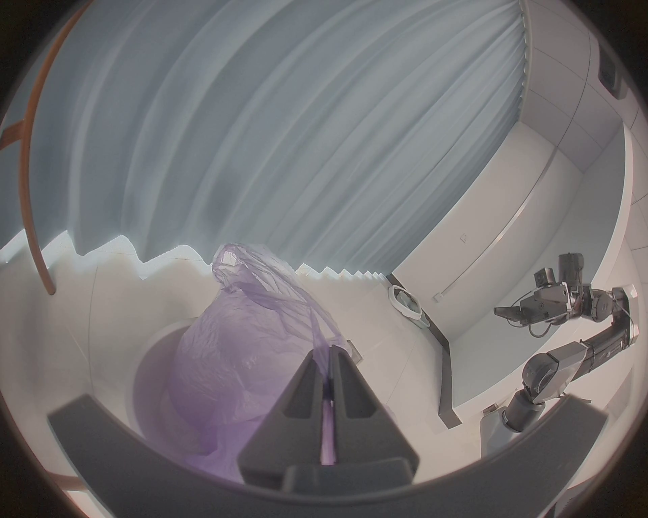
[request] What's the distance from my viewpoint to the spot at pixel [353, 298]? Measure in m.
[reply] 1.131
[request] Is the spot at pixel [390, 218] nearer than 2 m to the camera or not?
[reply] Yes.
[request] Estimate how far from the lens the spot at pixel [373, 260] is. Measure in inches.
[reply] 54.1
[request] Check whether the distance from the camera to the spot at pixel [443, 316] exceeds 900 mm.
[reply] Yes.
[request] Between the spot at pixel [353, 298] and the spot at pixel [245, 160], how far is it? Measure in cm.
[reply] 98.2
